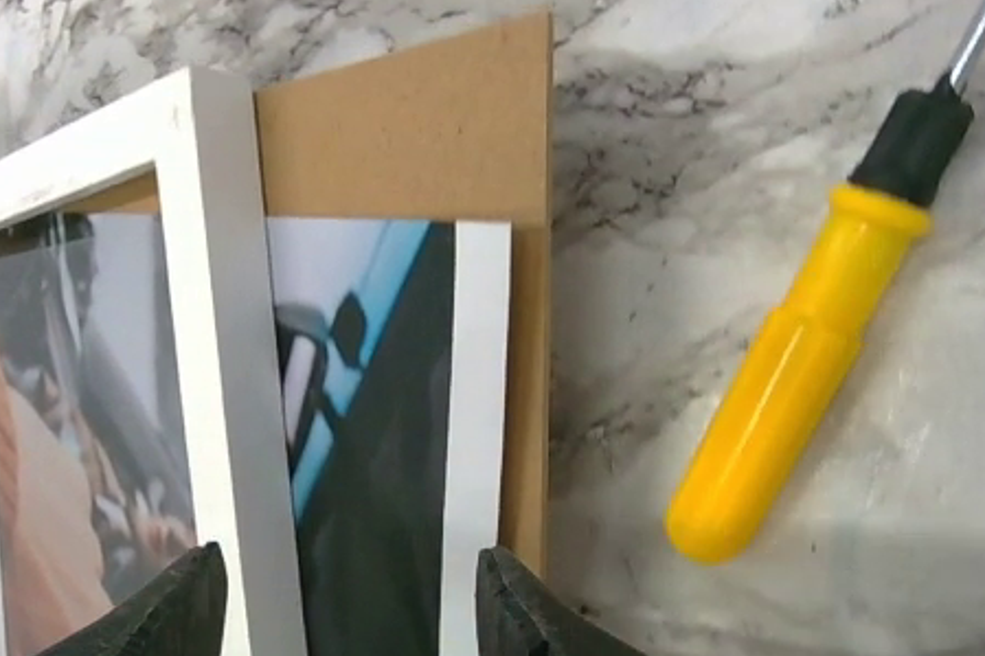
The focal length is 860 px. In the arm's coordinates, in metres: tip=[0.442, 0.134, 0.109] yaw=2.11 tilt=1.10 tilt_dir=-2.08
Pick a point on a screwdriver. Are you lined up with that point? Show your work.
Screwdriver: at (799, 358)
Where the gripper would land if lowered straight down: (613, 532)
Error right in the picture ≈ 0.050 m
Error up in the picture ≈ 0.037 m
Picture right, in the arm's axes = (cos(yaw), sin(yaw)) = (cos(2.11), sin(2.11)) = (-0.513, 0.858)
Picture up, in the arm's axes = (-sin(yaw), cos(yaw)) = (-0.858, -0.513)
Move = error right × picture right + error up × picture up = 0.050 × (-0.513, 0.858) + 0.037 × (-0.858, -0.513) = (-0.057, 0.024) m
Goal = tip + move = (0.442, 0.134) + (-0.057, 0.024) = (0.385, 0.158) m
Length of the move = √((-0.057)² + 0.024²) = 0.062 m
Lined up (within 0.02 m)? 0.062 ≥ 0.02, so no
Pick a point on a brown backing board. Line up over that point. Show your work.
Brown backing board: at (428, 130)
Where the gripper would land if lowered straight down: (613, 532)
Error right in the picture ≈ -0.018 m
Error up in the picture ≈ 0.094 m
Picture right, in the arm's axes = (cos(yaw), sin(yaw)) = (cos(2.11), sin(2.11)) = (-0.513, 0.858)
Picture up, in the arm's axes = (-sin(yaw), cos(yaw)) = (-0.858, -0.513)
Move = error right × picture right + error up × picture up = -0.018 × (-0.513, 0.858) + 0.094 × (-0.858, -0.513) = (-0.071, -0.064) m
Goal = tip + move = (0.442, 0.134) + (-0.071, -0.064) = (0.371, 0.070) m
Length of the move = √((-0.071)² + (-0.064)²) = 0.096 m
Lined up to begin with (within 0.02 m)? 0.096 ≥ 0.02, so no
